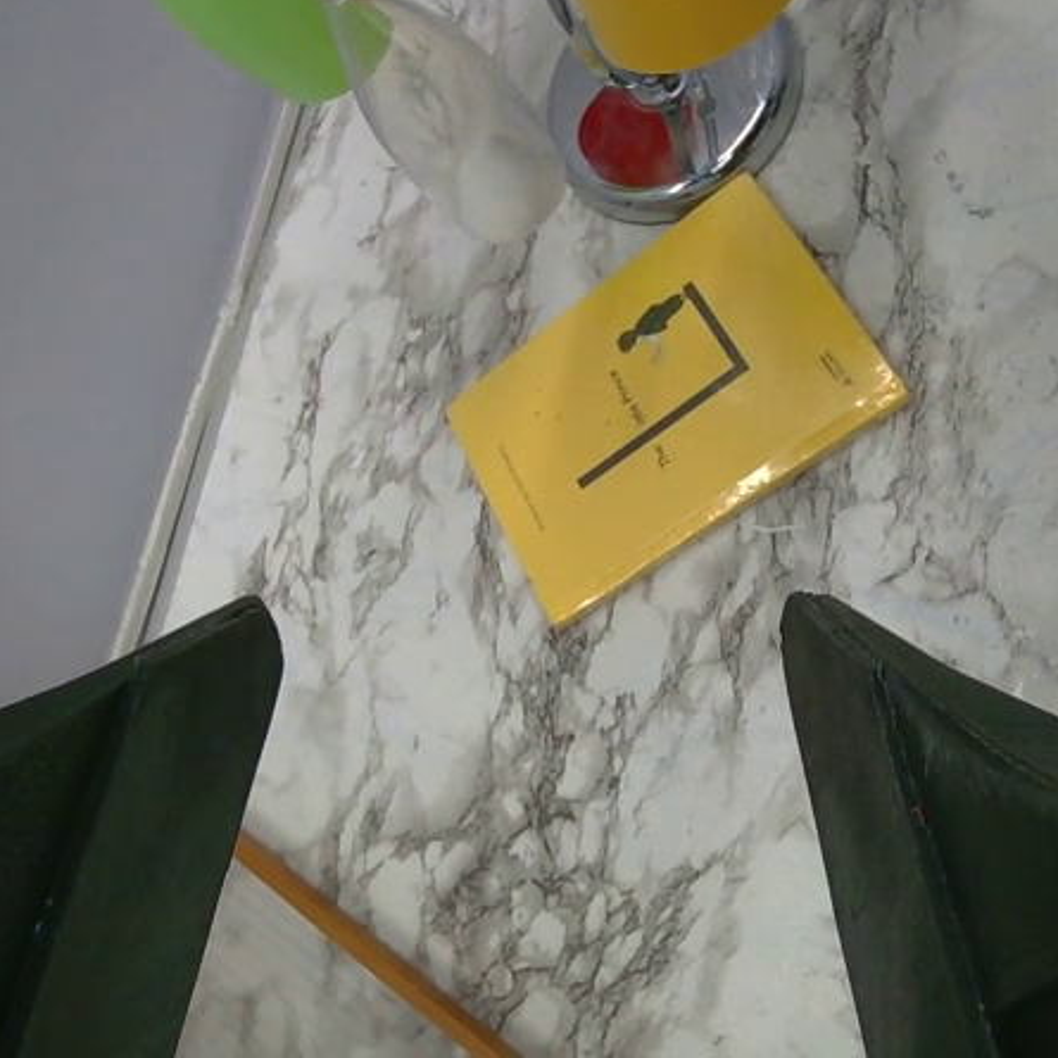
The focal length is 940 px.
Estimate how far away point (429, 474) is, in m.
0.567
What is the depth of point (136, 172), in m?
0.602
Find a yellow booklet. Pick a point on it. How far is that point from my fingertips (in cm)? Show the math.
Where the fingertips would meet: at (529, 615), depth ≈ 14.9 cm
Yellow booklet: at (716, 367), depth ≈ 47.6 cm
Ahead = object depth - fingertip depth = 47.6 - 14.9 = 32.7 cm
Right of the fingertips ≈ 8.0 cm
Down from the fingertips ≈ -8.6 cm
Total distance = sqrt(ahead^2 + right^2 + down^2) = sqrt(32.7^2 + 8.0^2 + (-8.6)^2) = 34.7 cm
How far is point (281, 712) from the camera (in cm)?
59.4
